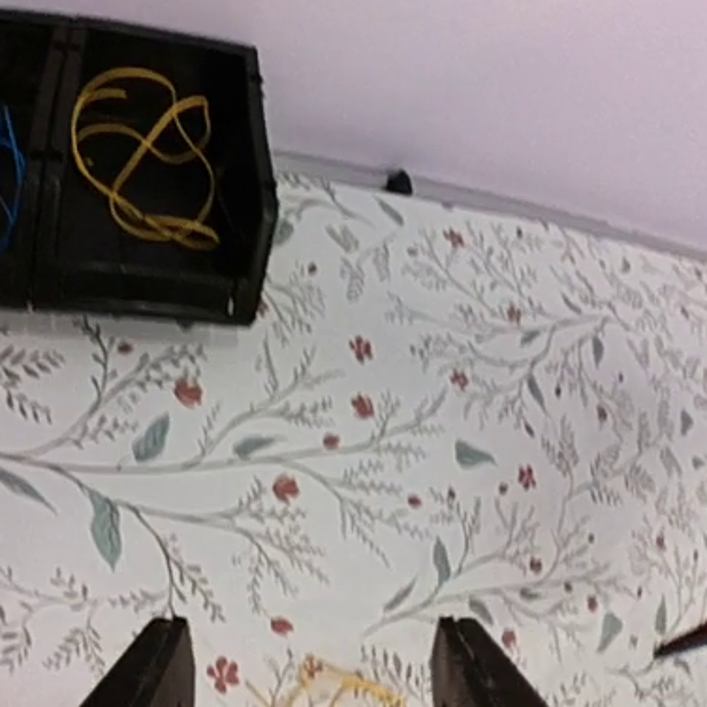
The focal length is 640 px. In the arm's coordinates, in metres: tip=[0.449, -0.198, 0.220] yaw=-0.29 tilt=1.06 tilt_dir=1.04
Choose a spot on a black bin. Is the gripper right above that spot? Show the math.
Black bin: pixel (94, 266)
Spot straight below the gripper: (131, 663)
Gap right in the image ≈ -0.047 m
Gap up in the image ≈ 0.183 m
Image right, in the arm's axes = (cos(yaw), sin(yaw)) = (cos(-0.29), sin(-0.29)) = (0.958, -0.286)
Image up, in the arm's axes = (-sin(yaw), cos(yaw)) = (0.286, 0.958)
Move = gap right × image right + gap up × image up = -0.047 × (0.958, -0.286) + 0.183 × (0.286, 0.958) = (0.007, 0.189) m
Goal = tip + move = (0.449, -0.198) + (0.007, 0.189) = (0.456, -0.009) m
Distance to move = √(0.007² + 0.189²) = 0.189 m
Lined up (within 0.02 m)? 0.189 ≥ 0.02, so no
